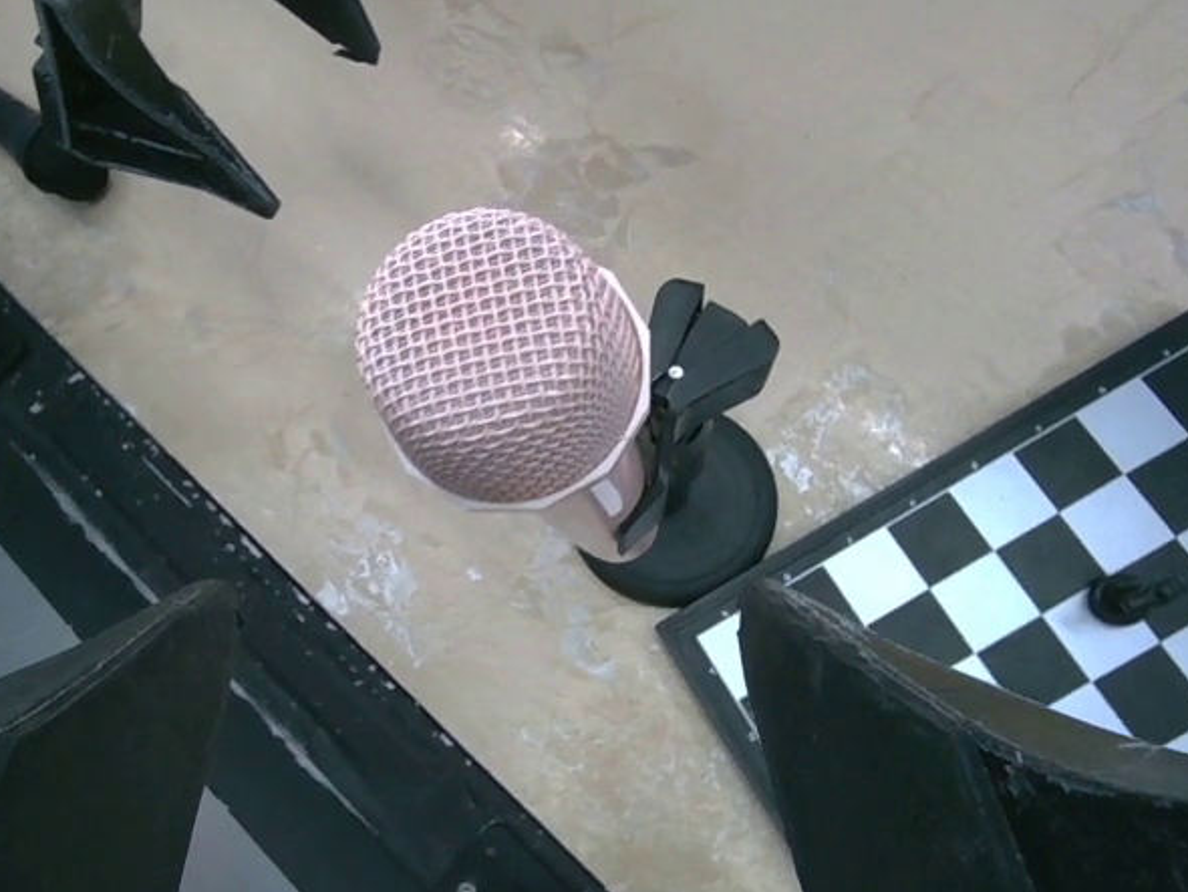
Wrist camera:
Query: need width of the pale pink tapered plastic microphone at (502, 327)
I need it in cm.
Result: I'd say 5cm.
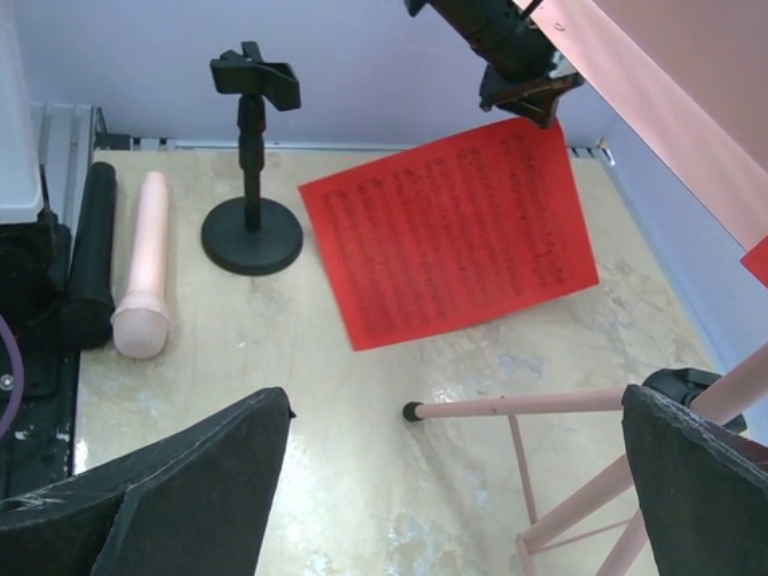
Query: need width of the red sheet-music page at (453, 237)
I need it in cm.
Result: I'd say 20cm.
